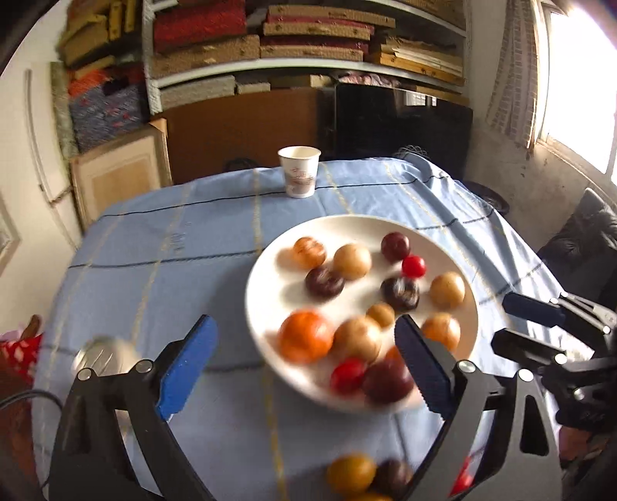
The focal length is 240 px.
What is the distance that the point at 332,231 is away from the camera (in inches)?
12.55

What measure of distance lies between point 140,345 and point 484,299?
43.9 cm

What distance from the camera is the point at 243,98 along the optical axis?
37.32 inches

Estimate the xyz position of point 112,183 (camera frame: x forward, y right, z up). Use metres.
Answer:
(0.901, -1.009, 0.370)

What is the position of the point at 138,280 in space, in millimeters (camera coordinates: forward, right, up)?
(277, -238, -38)

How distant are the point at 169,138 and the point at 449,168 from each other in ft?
5.46

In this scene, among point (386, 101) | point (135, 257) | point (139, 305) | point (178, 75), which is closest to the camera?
point (139, 305)

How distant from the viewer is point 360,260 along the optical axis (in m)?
0.27

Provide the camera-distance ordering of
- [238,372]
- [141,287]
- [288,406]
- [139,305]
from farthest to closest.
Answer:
[141,287] → [139,305] → [238,372] → [288,406]

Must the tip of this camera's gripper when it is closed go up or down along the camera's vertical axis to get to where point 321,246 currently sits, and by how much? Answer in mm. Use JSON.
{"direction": "up", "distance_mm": 44}

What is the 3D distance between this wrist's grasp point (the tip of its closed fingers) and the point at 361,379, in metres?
0.08

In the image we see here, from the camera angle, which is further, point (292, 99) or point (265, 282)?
point (292, 99)

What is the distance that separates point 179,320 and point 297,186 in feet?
0.97

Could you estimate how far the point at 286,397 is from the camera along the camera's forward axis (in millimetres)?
183

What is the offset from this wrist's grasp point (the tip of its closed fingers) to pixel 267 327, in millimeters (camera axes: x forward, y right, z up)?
(77, -34, -32)

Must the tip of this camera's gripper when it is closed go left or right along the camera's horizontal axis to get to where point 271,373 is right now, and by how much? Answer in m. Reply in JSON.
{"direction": "left", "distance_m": 0.031}

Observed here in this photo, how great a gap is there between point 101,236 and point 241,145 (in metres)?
0.90

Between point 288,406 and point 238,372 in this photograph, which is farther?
point 238,372

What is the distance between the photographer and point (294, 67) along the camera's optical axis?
0.96 meters

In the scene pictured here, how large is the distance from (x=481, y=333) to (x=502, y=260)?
0.571ft

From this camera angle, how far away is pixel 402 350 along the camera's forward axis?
0.325 ft

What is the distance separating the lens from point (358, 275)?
0.876 ft

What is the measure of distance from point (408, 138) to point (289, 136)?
26.30 inches

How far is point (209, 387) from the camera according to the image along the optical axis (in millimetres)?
186

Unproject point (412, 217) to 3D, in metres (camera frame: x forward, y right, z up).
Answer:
(0.392, 0.191, 0.066)

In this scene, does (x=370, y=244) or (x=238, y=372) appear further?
(x=370, y=244)

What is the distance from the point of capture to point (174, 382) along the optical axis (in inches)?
2.60
